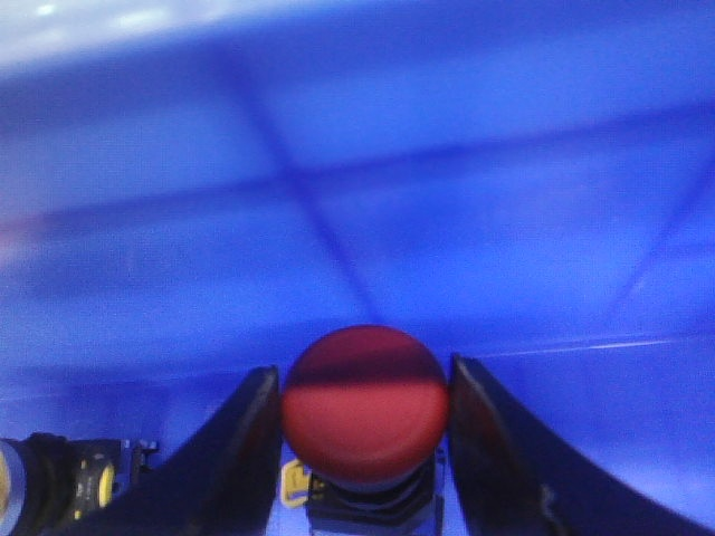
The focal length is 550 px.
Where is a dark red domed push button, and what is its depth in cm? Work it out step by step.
Location: (365, 395)
Endpoints: (283, 407), (448, 407)
Span in pixels = 448 - 283 = 165 px
Actual span ≈ 3.1 cm
Depth = focal length · actual span / span in pixels = 550 · 3.1 / 165 = 10.3 cm
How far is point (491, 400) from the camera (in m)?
0.09
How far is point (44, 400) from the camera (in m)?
0.20
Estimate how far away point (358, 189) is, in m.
0.07
